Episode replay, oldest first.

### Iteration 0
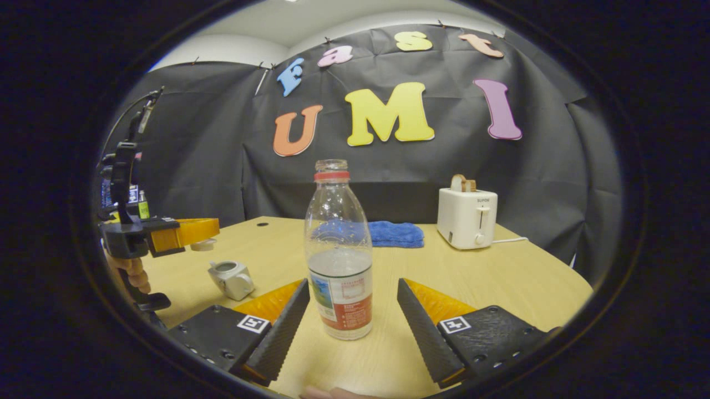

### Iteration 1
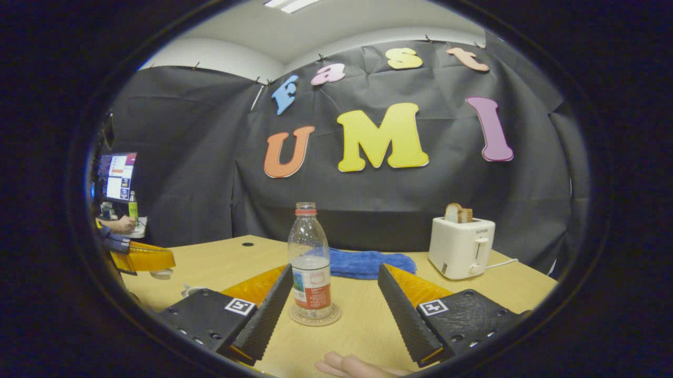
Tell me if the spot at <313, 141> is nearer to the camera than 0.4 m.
Nope.
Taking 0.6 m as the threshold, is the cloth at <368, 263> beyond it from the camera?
Nope.
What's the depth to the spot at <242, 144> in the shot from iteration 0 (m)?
1.113
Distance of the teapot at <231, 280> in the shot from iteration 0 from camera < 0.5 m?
Yep.
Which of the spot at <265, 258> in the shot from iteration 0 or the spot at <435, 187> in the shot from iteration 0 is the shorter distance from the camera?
spot at <265, 258> in the shot from iteration 0
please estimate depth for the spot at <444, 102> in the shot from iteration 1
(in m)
0.496
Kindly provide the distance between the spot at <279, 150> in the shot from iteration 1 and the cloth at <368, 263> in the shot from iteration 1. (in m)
0.843
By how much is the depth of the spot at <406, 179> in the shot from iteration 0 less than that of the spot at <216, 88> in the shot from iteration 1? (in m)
0.306
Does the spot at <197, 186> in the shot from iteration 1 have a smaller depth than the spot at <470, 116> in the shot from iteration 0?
Nope.
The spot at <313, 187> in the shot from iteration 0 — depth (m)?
0.848
